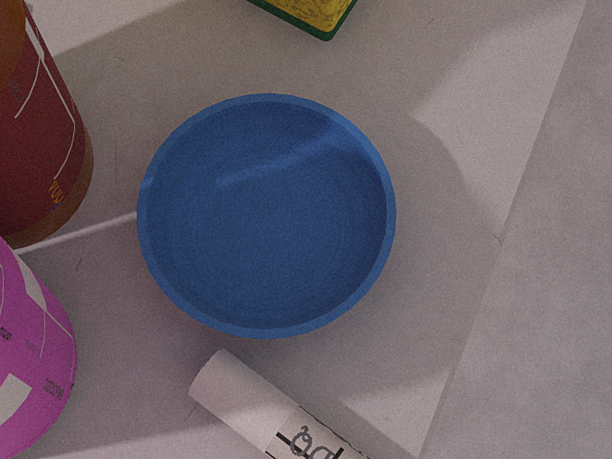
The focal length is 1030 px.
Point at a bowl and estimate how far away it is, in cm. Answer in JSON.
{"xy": [266, 216], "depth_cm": 34.9}
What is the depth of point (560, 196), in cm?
133.5
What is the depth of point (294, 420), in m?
0.314
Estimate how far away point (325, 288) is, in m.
0.338
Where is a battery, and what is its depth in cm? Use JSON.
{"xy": [265, 412], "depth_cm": 31.4}
